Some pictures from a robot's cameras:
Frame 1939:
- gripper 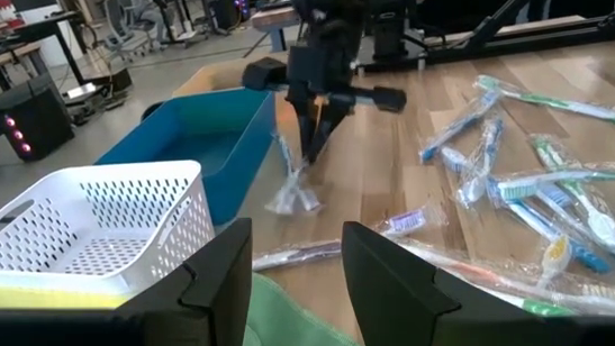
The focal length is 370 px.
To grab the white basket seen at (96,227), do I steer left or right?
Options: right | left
left
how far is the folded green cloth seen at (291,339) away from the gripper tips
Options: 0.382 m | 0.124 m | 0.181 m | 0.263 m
0.181 m
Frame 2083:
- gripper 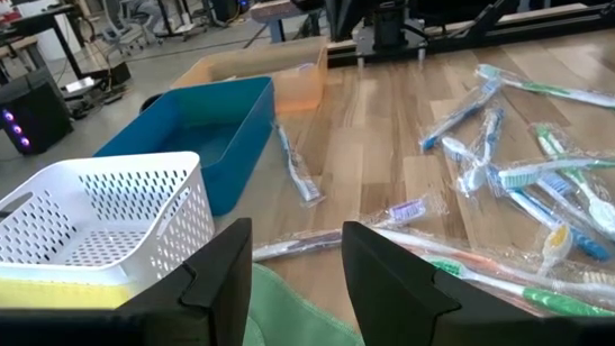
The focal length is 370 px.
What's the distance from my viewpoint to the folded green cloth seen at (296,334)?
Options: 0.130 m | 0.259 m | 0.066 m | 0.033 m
0.259 m
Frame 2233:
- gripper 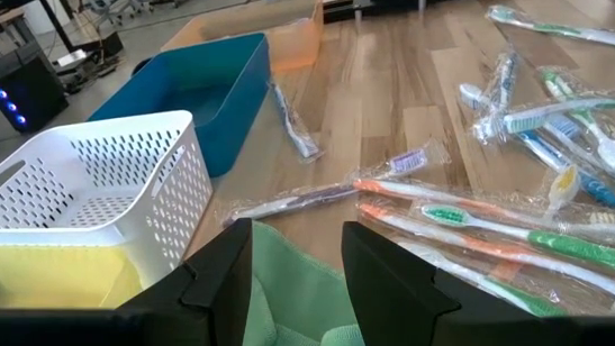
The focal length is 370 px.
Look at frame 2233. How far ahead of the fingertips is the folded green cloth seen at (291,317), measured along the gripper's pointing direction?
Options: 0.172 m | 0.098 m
0.098 m
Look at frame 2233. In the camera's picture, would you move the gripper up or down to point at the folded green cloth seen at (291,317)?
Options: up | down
down
